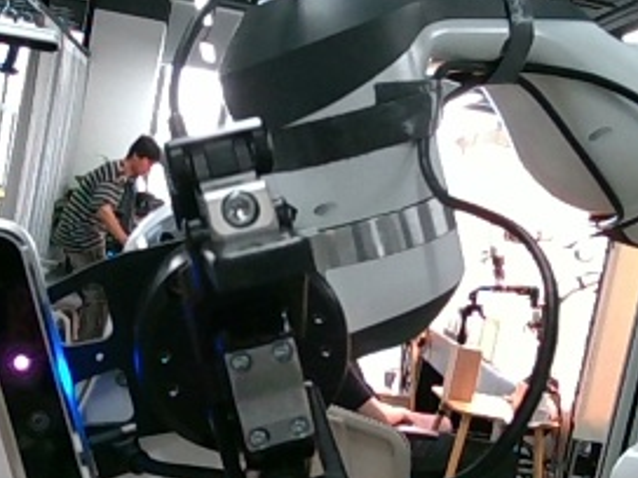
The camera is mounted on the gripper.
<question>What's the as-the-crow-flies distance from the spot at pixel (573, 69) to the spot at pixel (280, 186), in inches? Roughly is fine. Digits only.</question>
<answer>10</answer>
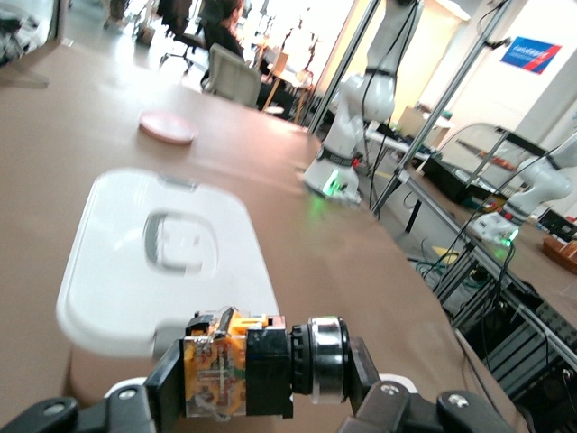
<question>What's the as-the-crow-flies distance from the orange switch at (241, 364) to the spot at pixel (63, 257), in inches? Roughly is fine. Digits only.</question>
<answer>22</answer>
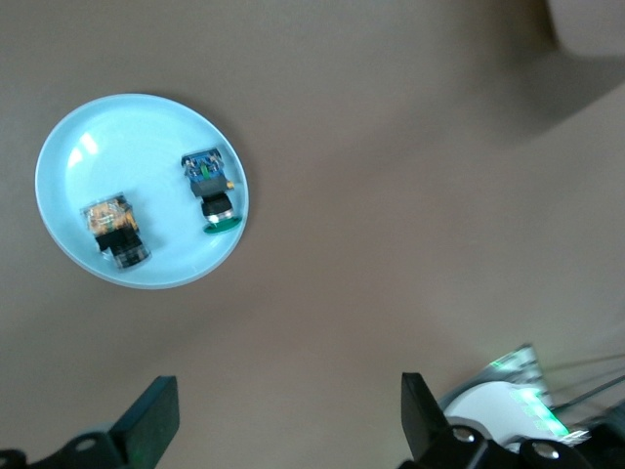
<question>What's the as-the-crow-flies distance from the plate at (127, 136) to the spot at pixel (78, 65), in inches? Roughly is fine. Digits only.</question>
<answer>3</answer>
